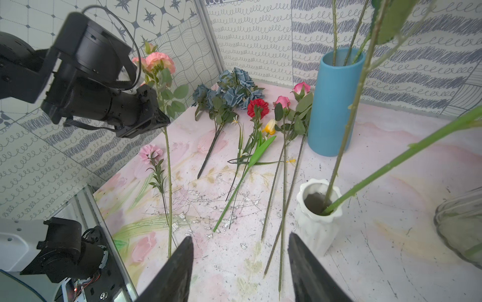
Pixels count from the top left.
[request] how much further forward from the gripper tips to the white vase seen at (x=317, y=217)
Report lengths in centimetres.
[reply] 7.3 centimeters more.
[request] For the white vase seen at (x=317, y=217), what's the left/right correction for the gripper? Report lengths in centimetres.
[reply] 8.6 centimeters to the right, more or less.
